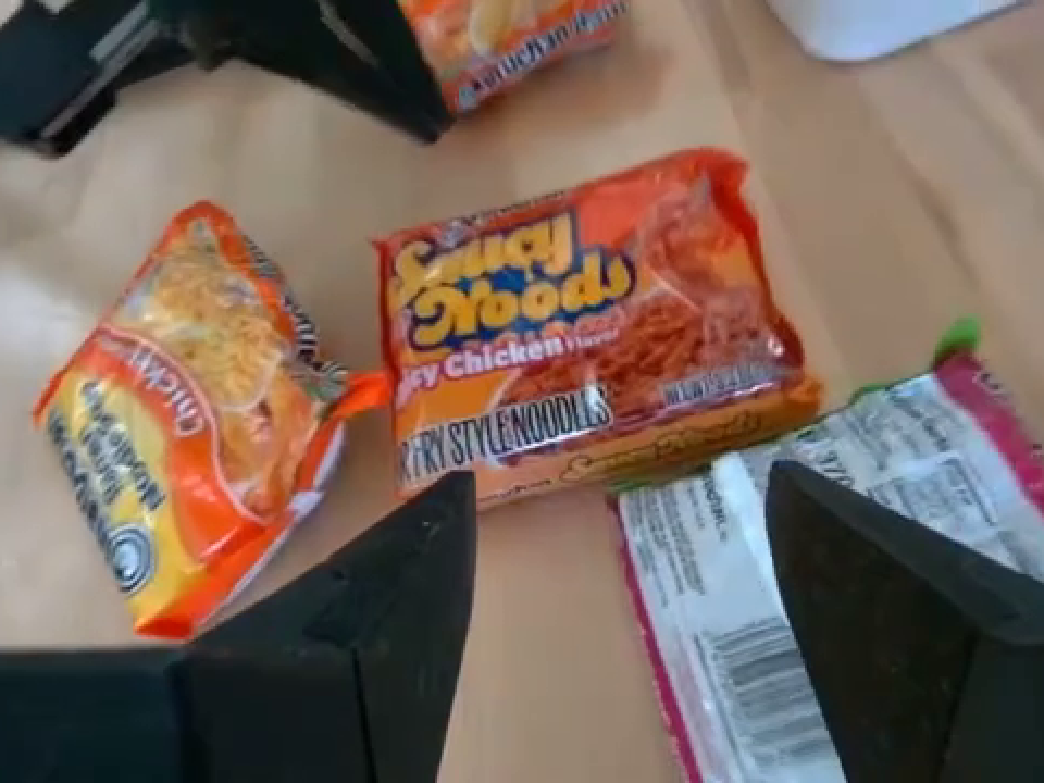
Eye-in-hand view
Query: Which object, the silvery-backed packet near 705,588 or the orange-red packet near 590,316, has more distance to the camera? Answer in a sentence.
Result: Checking the silvery-backed packet near 705,588 against the orange-red packet near 590,316, the farther from the camera turns out to be the orange-red packet.
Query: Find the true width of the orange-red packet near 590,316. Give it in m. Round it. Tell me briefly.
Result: Edge to edge, the orange-red packet near 590,316 spans 0.12 m.
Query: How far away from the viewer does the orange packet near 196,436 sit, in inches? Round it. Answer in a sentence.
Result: The distance between the lens and the orange packet near 196,436 is 9 in.
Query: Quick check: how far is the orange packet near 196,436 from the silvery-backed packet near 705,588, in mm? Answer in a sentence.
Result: The distance from the orange packet near 196,436 to the silvery-backed packet near 705,588 is 171 mm.
